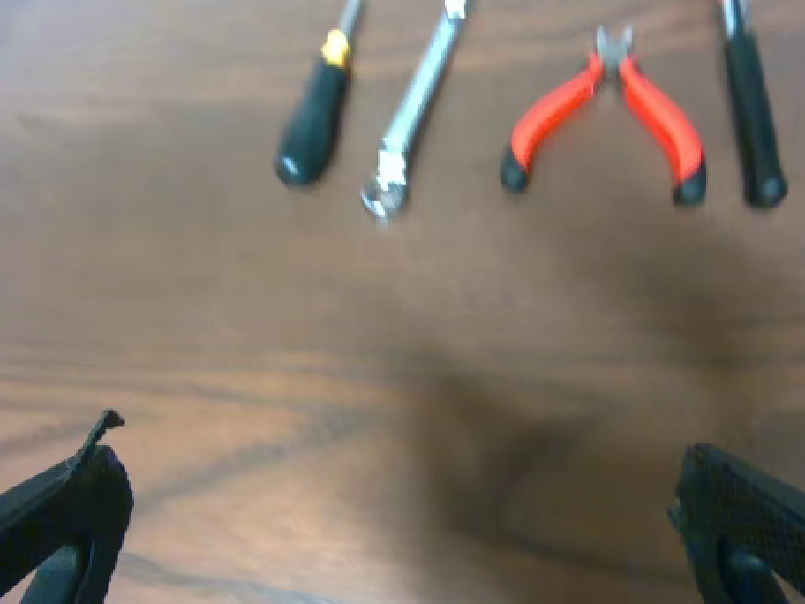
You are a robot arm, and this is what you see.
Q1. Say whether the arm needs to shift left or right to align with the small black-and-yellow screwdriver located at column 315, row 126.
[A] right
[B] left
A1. [B] left

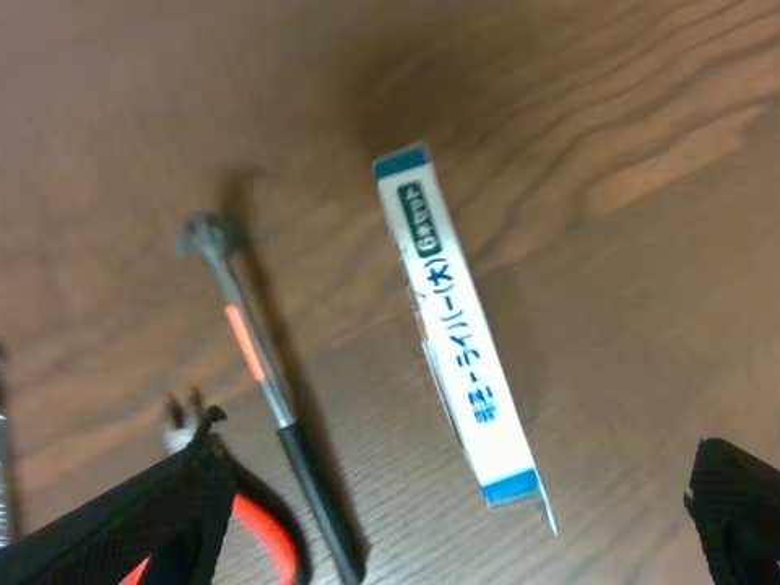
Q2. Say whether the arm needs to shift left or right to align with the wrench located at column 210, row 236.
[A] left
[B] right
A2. [A] left

